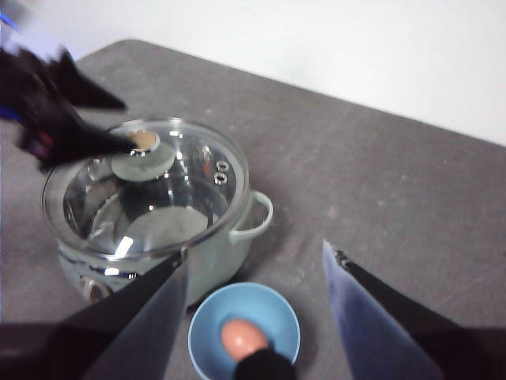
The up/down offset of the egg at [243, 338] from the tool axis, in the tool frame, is 22.7 cm down.
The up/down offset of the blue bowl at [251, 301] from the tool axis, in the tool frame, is 21.2 cm down.
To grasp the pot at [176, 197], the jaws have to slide left.
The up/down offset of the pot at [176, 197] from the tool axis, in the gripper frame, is 13.6 cm down.
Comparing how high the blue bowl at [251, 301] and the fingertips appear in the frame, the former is lower.
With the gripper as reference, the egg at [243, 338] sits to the left.
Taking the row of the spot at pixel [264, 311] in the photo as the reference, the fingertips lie above it.
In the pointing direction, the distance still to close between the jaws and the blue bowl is 24.0 cm.
